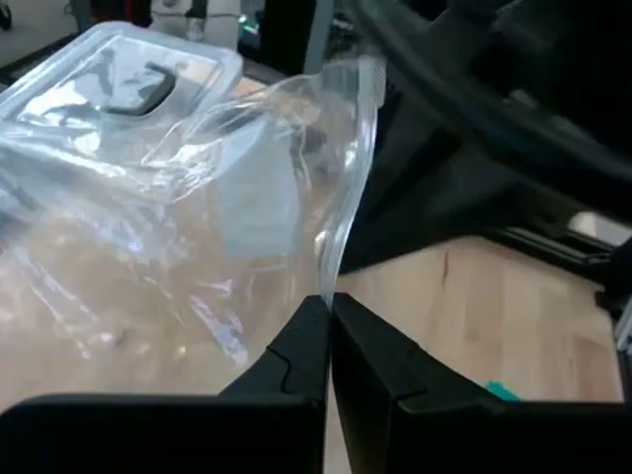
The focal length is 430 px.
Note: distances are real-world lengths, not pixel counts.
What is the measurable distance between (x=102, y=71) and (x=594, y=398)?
66.3 cm

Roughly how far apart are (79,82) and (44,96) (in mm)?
43

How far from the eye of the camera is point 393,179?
0.469 feet

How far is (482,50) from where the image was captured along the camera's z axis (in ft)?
0.422

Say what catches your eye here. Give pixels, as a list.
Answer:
- bag [123, 237]

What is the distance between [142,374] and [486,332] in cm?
39.3

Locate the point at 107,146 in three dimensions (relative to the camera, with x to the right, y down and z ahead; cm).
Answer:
(-20.7, -9.0, 40.8)

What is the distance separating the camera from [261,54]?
236.5cm

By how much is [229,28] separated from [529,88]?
2.875 meters

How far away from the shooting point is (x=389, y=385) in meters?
0.063

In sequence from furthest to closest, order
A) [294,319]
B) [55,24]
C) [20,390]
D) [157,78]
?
[55,24], [157,78], [20,390], [294,319]

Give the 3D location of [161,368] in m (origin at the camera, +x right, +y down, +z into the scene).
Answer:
(-0.140, 0.119, 0.375)

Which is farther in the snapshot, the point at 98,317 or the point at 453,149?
the point at 98,317

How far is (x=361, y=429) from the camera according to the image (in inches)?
2.94

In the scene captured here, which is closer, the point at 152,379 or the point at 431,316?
the point at 152,379

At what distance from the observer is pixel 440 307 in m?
0.538

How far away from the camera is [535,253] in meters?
0.639

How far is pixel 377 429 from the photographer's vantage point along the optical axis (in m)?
0.067
